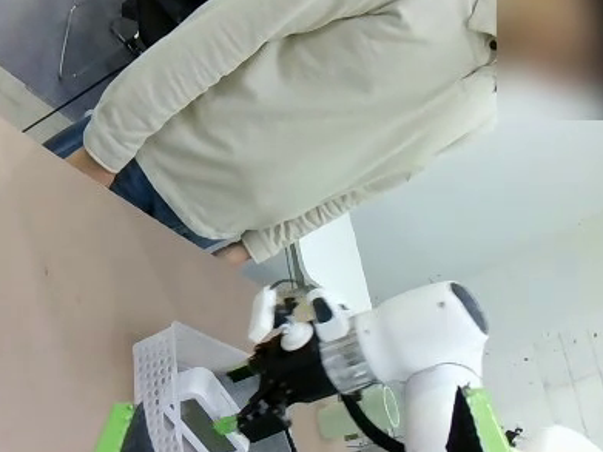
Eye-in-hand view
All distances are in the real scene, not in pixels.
- Now find how far point x=444, y=199 is from point x=51, y=418. A rough figure will do.
- 3.0 meters
- Distance of point x=418, y=201 from the lens? A rough figure will do.
- 3.3 meters
- What depth would a depth sensor at the camera report for point x=444, y=199? A rough figure will do.
- 3.3 meters
- What's the distance to point x=335, y=266 from the camera position? A rough figure will do.
- 1.7 meters
- Is point x=10, y=34 farther from the camera than point x=452, y=40? Reply YES or NO.
- YES
- Camera-wise, point x=48, y=102 or point x=51, y=418, which is closer?
- point x=51, y=418
